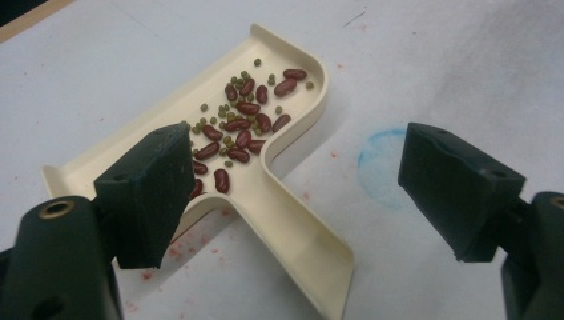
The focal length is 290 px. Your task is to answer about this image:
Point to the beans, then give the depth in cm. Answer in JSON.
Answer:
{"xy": [242, 126], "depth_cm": 18.2}

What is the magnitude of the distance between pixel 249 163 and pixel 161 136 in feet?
0.268

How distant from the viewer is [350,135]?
16.8 cm

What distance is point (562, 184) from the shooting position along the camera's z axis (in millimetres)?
135

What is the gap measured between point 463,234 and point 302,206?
0.269 feet

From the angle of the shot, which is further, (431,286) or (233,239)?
(233,239)

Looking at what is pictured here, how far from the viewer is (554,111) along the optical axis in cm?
15.4

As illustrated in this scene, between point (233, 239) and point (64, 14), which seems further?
point (64, 14)

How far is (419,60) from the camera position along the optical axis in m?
0.188

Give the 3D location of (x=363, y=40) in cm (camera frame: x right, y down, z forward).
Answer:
(6.0, -8.6, 20.7)

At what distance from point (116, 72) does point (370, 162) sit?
0.216 metres

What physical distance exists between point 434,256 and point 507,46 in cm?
14.8

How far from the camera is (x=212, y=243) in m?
0.149

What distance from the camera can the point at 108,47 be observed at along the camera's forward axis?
26.2 cm

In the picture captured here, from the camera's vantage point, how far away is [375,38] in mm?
206

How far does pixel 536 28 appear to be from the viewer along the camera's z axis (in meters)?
0.185

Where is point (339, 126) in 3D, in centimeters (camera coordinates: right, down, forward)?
(3.5, -2.0, 17.3)

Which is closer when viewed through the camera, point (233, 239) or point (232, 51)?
point (233, 239)

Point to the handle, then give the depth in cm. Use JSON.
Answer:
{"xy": [299, 234], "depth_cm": 14.4}
